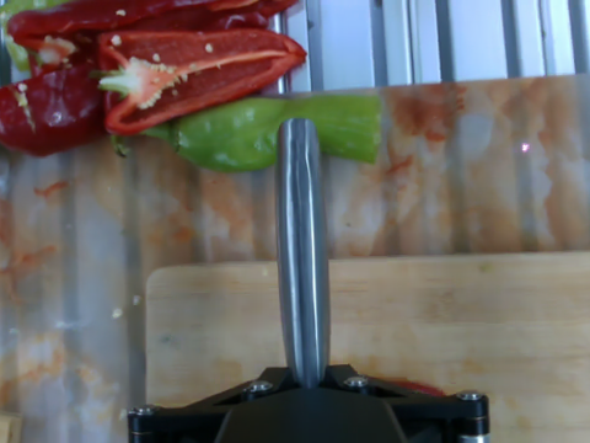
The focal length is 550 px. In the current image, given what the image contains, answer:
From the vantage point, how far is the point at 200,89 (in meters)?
0.325

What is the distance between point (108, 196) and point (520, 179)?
254 millimetres

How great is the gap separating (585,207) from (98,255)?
0.298 meters

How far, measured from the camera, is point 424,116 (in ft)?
1.116

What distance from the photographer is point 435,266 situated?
1.035ft

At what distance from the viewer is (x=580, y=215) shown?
326 mm

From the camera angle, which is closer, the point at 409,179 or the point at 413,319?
the point at 413,319

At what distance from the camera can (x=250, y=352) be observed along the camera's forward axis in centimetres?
32.2

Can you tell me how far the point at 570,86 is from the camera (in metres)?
0.333

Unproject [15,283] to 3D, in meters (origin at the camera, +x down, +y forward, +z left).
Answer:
(0.039, 0.356, 0.176)

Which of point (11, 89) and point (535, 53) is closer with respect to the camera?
point (11, 89)

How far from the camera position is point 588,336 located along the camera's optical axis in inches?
12.01

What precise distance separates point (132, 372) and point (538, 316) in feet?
0.798

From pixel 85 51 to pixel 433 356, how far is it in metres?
0.264

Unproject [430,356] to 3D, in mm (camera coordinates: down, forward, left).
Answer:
(76, 312, -77)

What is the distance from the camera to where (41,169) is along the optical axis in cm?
36.1

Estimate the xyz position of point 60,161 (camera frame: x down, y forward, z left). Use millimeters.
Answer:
(-38, 360, 149)

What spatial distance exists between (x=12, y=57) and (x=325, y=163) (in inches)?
7.90

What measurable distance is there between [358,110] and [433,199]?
7.2cm

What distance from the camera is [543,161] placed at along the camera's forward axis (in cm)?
33.1

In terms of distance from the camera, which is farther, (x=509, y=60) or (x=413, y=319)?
(x=509, y=60)
